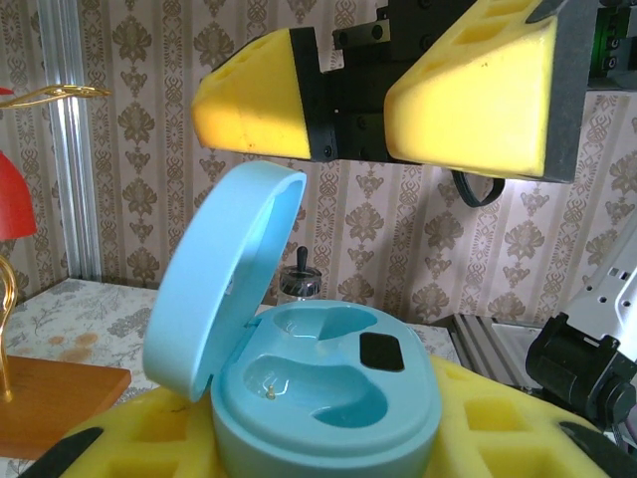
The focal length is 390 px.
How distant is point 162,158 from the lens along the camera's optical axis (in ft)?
2.304

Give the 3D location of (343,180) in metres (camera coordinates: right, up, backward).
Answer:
(0.038, 0.103, -0.677)

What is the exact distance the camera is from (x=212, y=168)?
0.698 metres

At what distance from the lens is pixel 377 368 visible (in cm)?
6.9

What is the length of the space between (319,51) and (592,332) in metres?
0.541

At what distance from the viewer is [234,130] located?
0.504ft

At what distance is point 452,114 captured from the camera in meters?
0.084

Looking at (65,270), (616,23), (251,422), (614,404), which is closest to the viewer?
(251,422)

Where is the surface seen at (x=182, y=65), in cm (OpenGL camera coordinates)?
(-23.6, 29.5, -65.1)

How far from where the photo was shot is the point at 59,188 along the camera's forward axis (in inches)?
27.57

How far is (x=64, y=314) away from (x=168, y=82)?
418 mm

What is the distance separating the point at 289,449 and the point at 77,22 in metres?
0.819

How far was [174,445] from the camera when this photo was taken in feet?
0.190

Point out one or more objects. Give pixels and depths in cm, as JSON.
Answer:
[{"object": "open charging case", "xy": [328, 389], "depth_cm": 6.9}]

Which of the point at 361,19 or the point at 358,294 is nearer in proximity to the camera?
the point at 361,19

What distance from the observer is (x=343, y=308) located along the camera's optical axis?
0.099 metres

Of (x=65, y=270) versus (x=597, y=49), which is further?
(x=65, y=270)

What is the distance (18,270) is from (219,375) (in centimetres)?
74.6
